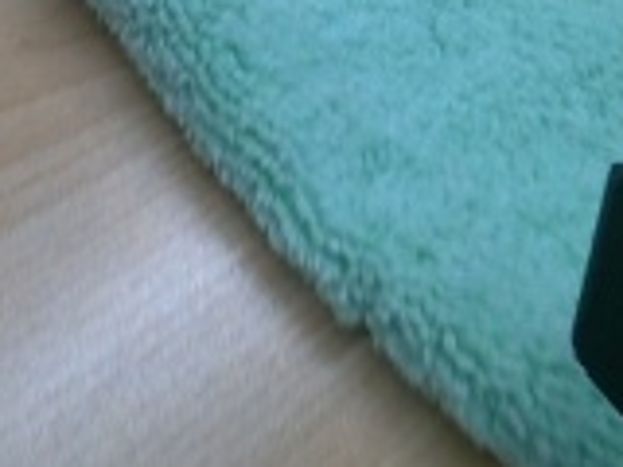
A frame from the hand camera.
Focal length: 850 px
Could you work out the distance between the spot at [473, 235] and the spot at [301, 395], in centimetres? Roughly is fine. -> roughly 4 centimetres
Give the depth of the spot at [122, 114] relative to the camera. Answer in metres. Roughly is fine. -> roughly 0.15 metres
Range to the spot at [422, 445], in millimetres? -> roughly 132 millimetres
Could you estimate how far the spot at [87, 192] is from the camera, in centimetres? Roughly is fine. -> roughly 14 centimetres
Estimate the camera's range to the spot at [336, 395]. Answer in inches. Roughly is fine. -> roughly 5 inches
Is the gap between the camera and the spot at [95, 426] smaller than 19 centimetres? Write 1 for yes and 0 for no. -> 1
